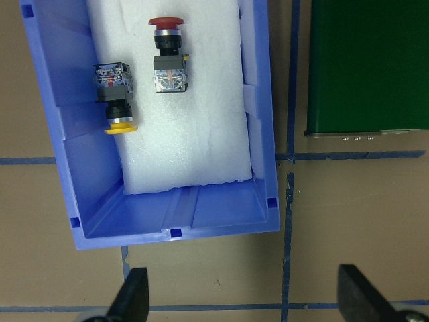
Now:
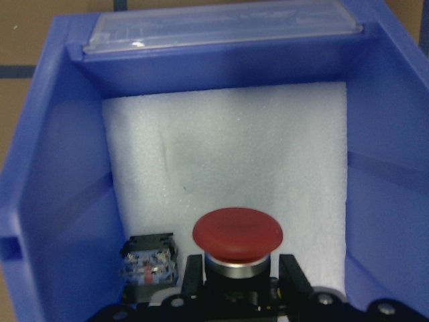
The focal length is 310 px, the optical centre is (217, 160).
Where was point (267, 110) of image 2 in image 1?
out of view
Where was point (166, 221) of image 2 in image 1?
[125, 58]
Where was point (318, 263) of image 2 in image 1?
[225, 90]
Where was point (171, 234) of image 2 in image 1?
[128, 65]
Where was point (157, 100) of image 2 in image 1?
out of view
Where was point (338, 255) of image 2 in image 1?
[239, 83]
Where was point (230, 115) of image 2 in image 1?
out of view
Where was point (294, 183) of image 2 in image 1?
[206, 32]
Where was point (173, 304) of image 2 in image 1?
on the gripper
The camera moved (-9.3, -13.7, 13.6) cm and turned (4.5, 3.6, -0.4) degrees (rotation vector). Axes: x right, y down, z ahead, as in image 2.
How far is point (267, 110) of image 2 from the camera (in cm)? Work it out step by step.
Match in image 1: out of view, so can't triangulate
Estimated depth ≈ 22.3 cm
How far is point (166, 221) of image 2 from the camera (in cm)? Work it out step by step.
Match in image 1: (125, 58)
Lens distortion: small
With the camera's turn undone = (125, 58) rotated by (-4.5, -3.6, 0.4) degrees = (106, 82)
Disparity in y = 82 - 221 = -139 px
Pixels from centre = 82 - 160 = -78 px
Depth = (focal length * move down - pixels from centre * move ahead) / disparity = (310 * (-13.7) - (-78) * 13.6) / (-139) = (-4247 - (-1060.8)) / (-139) = -3186.2 / (-139) = 22.9 cm
